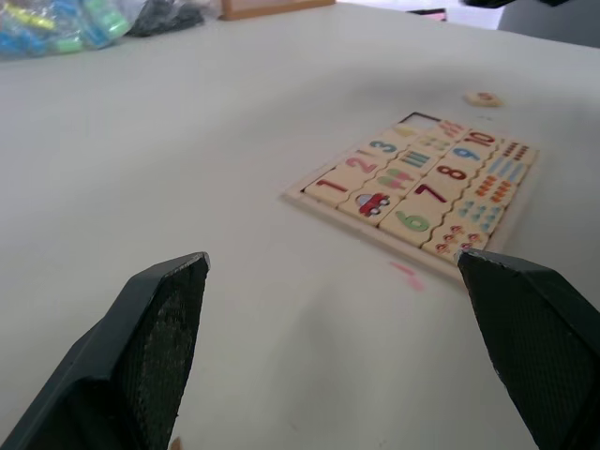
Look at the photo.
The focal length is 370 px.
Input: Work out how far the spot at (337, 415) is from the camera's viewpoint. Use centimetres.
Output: Approx. 13.3 cm.
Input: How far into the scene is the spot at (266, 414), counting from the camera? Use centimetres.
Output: Approx. 13.2 cm.
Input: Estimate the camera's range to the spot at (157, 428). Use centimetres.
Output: Approx. 6.5 cm.
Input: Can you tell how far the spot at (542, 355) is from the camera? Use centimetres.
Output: Approx. 6.9 cm.
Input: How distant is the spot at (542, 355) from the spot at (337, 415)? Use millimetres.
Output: Approx. 85 mm.
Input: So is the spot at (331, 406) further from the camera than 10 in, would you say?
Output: No.
